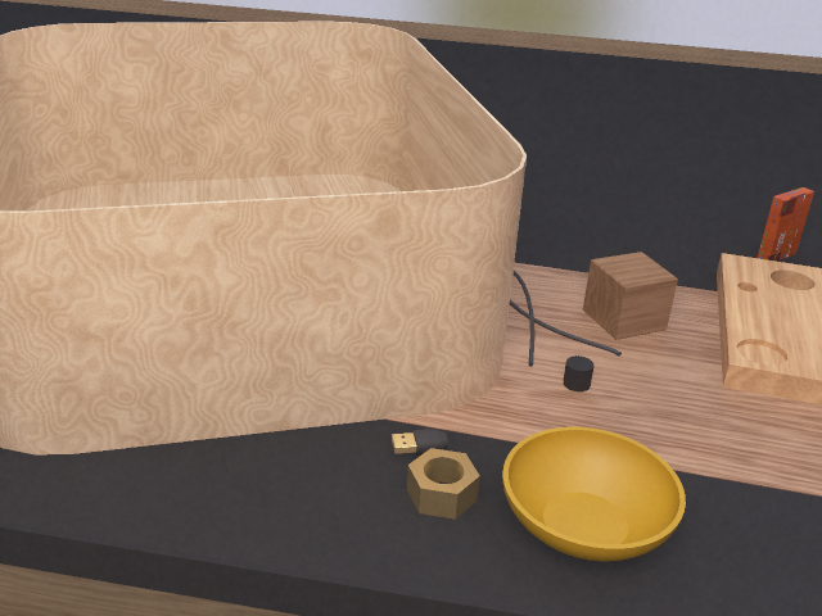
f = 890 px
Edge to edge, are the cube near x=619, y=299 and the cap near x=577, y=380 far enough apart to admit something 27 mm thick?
Yep.

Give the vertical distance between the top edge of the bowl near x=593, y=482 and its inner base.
25 mm.

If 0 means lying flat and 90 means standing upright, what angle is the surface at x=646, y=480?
53°.

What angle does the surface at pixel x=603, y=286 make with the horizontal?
90°.

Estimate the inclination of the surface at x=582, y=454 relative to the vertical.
38°.

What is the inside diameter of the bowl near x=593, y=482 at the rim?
83 mm.

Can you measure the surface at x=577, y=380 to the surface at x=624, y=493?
99 mm.

